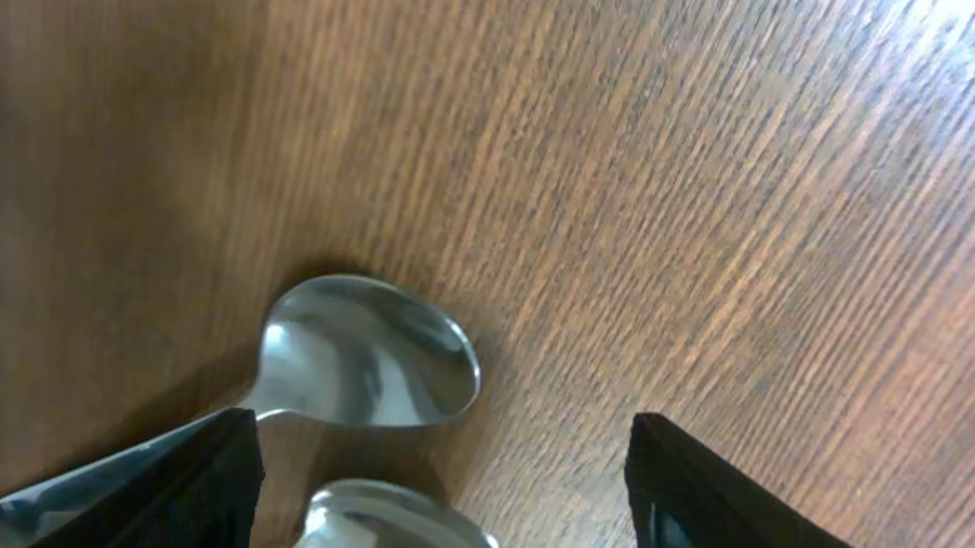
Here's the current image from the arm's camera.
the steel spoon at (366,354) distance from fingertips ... 4.8 cm
